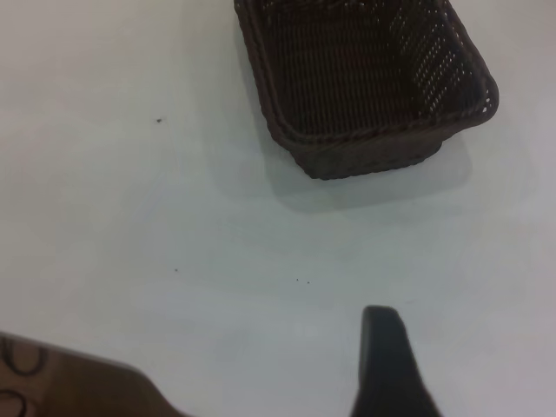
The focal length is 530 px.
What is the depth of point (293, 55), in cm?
58.8
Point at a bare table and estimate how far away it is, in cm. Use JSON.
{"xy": [129, 217], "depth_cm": 50.8}
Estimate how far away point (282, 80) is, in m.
0.567
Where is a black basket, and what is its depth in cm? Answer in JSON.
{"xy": [366, 86], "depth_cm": 56.7}
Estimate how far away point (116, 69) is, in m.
0.606
